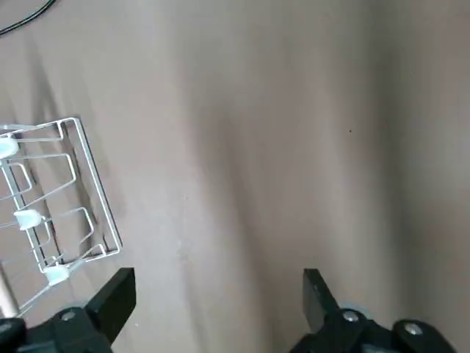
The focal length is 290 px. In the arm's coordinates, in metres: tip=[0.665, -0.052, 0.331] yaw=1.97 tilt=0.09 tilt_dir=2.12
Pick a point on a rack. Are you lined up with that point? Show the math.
Rack: pixel (54, 206)
Going straight down, the gripper lands at: (217, 188)
Error right in the picture ≈ -0.265 m
Error up in the picture ≈ -0.025 m
Picture right, in the arm's axes = (cos(yaw), sin(yaw)) = (cos(1.97), sin(1.97)) = (-0.389, 0.921)
Picture up, in the arm's axes = (-sin(yaw), cos(yaw)) = (-0.921, -0.389)
Move = error right × picture right + error up × picture up = -0.265 × (-0.389, 0.921) + (-0.025) × (-0.921, -0.389) = (0.126, -0.234) m
Target = tip + move = (0.665, -0.052) + (0.126, -0.234) = (0.791, -0.286) m
Length of the move = √(0.126² + (-0.234)²) = 0.266 m
Lined up (within 0.02 m)? 0.266 ≥ 0.02, so no
